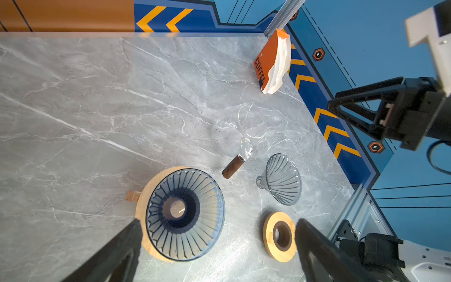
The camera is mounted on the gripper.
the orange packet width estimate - 11.8 cm
